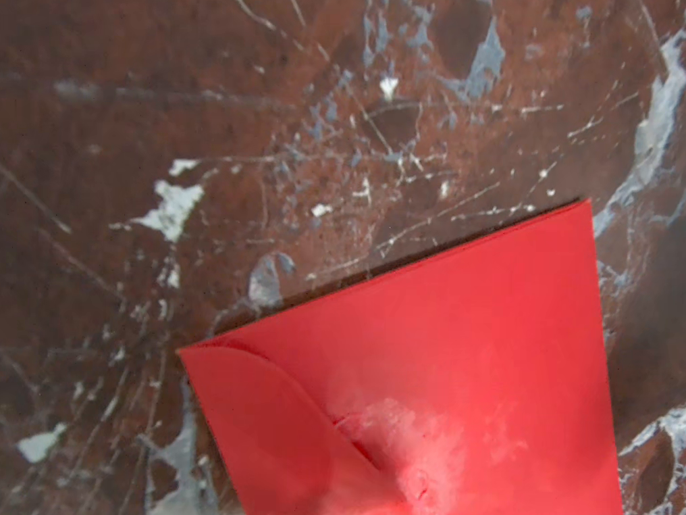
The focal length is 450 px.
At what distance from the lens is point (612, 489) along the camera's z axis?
0.137m

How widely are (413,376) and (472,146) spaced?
0.183ft

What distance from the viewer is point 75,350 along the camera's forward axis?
0.309ft

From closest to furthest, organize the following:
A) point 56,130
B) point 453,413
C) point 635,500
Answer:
point 56,130, point 453,413, point 635,500

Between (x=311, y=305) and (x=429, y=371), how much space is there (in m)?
0.034

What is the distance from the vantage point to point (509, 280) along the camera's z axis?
0.117m

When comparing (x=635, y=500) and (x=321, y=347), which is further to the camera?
(x=635, y=500)

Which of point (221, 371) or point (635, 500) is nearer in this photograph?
point (221, 371)

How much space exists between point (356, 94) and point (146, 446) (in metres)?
0.083

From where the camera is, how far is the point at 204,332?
0.328 ft

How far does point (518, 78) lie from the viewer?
114mm

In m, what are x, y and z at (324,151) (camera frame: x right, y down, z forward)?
(-0.003, -0.021, 0.103)

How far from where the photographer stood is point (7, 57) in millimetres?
89

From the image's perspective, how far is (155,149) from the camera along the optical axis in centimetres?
9.5

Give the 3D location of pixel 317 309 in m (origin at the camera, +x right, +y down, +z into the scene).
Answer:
(-0.005, 0.012, 0.104)

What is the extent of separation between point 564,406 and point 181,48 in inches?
5.03

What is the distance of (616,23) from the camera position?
0.121 meters

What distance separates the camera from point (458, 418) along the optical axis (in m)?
0.115

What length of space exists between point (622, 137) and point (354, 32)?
0.081 metres

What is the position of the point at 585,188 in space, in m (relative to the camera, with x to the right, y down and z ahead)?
(0.069, -0.018, 0.123)

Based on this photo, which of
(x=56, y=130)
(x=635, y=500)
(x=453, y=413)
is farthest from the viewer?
(x=635, y=500)

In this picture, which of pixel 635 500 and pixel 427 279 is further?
pixel 635 500

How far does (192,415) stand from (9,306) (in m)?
0.038
